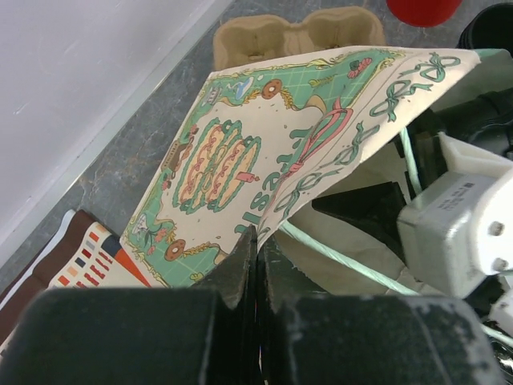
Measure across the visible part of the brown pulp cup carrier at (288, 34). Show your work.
Actual size ≈ 21.1 cm
Endpoints: (213, 46), (379, 21)
Size in pixels = √((379 - 213)² + (46 - 21)²) = 168 px
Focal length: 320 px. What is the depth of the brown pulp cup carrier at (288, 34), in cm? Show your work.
Distance = focal length · actual size / size in pixels = 320 · 21.1 / 168 = 40.2 cm
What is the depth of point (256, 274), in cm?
9.4
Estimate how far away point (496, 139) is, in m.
0.17
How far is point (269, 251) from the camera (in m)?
0.11
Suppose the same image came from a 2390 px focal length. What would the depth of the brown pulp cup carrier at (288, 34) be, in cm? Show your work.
Distance = focal length · actual size / size in pixels = 2390 · 21.1 / 168 = 300.2 cm
